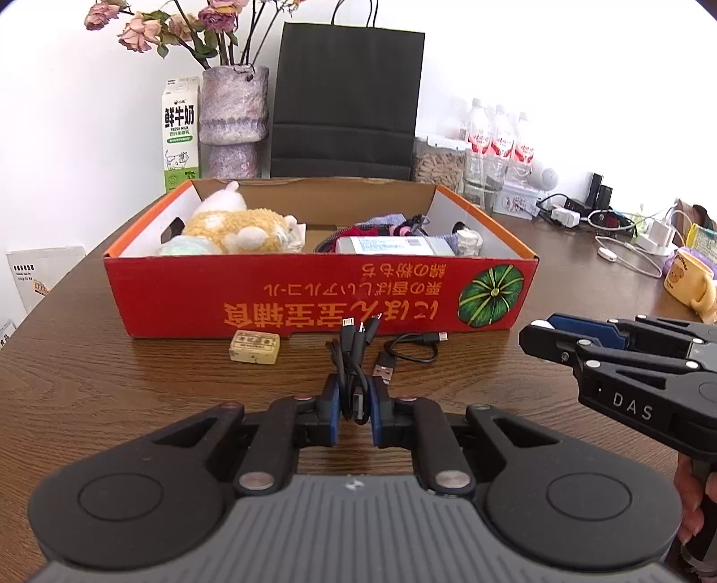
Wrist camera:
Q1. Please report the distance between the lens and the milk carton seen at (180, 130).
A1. 504 mm.

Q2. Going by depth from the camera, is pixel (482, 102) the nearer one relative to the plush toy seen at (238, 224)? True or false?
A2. False.

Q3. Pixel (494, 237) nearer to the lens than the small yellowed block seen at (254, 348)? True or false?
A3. False.

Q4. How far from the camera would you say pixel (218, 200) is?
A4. 310 mm.

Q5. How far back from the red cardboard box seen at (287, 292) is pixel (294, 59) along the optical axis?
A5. 244 mm.

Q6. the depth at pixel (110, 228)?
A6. 671 mm.

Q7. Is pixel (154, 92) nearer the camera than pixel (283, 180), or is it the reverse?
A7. Pixel (283, 180).

